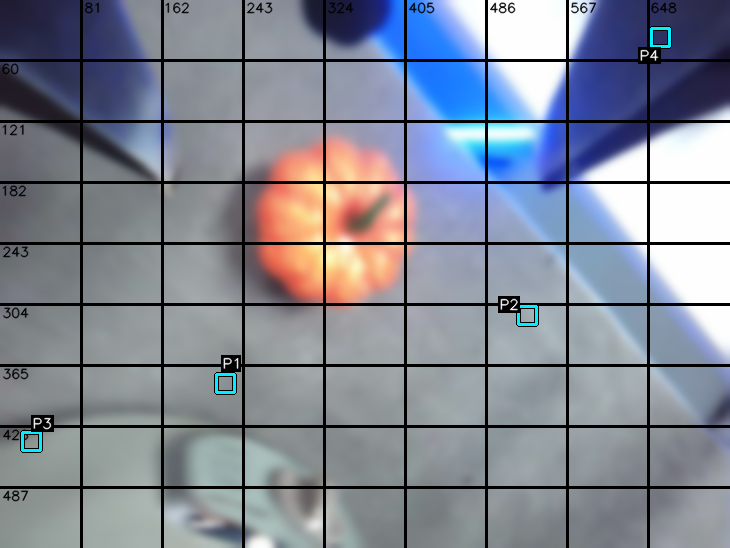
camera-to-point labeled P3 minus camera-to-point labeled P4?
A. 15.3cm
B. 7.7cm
A

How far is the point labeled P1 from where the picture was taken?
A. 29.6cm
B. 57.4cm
A

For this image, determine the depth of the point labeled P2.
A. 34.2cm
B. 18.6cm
A

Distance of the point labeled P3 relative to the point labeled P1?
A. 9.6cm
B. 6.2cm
A

